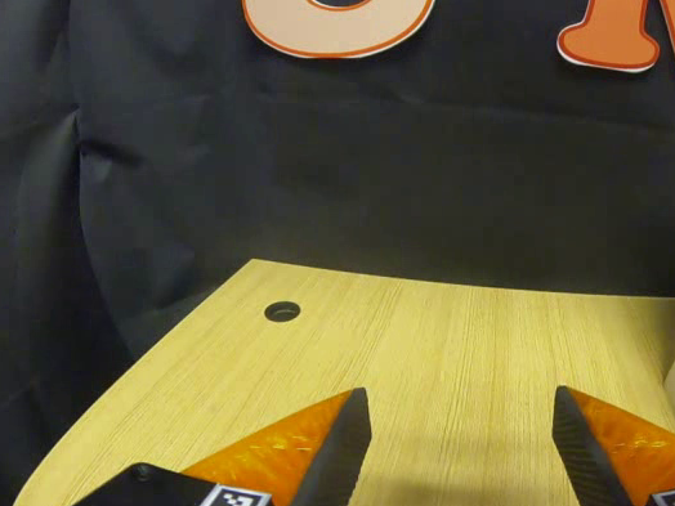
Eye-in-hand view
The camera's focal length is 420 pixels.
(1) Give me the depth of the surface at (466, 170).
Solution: 48.8 centimetres
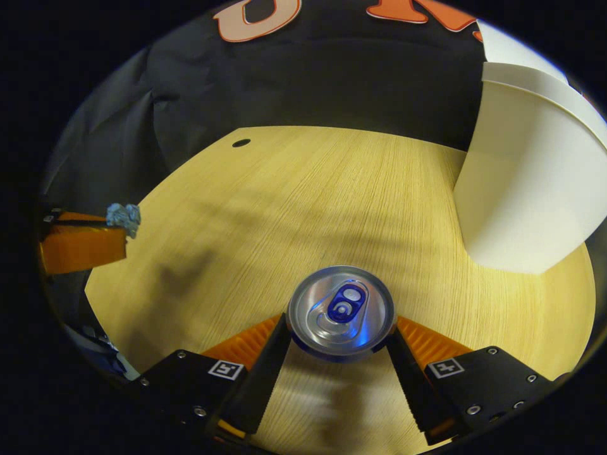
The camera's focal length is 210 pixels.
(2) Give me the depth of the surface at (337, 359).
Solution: 9.3 centimetres
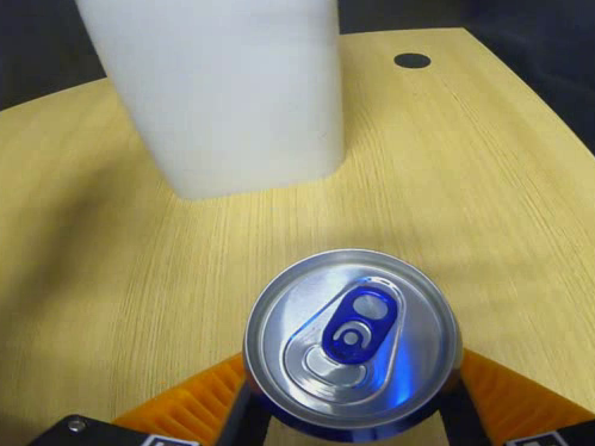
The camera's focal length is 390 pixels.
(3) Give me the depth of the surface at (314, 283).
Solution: 10.6 centimetres
